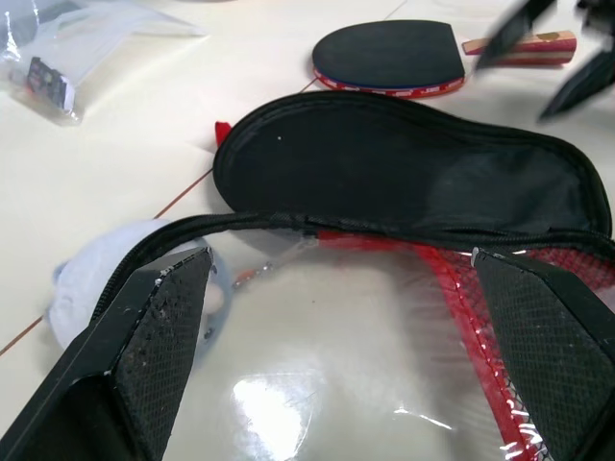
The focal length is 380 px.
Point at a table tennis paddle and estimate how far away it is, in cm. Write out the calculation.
Pixel: (388, 55)
Opposite edges: (311, 59), (461, 59)
Apparent size = 461 - 311 = 150 px
Actual size ≈ 14.5 cm
Distance from the camera = focal length * actual size / apparent size = 380 * 14.5 / 150 = 36.7 cm
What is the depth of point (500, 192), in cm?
24.9
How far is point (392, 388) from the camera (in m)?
0.18
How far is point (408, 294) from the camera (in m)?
0.21
